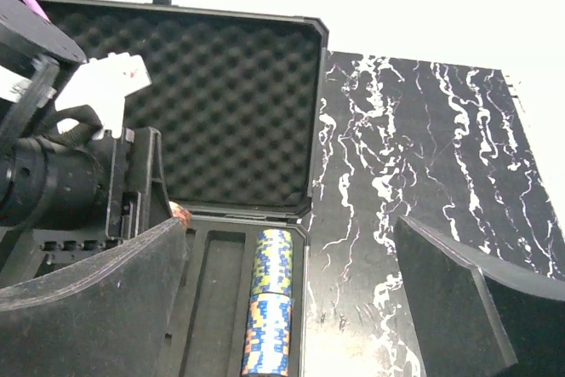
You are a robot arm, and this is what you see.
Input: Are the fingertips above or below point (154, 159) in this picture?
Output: below
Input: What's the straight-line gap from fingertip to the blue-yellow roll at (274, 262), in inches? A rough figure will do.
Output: 9 in
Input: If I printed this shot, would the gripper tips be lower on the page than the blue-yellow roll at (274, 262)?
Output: no
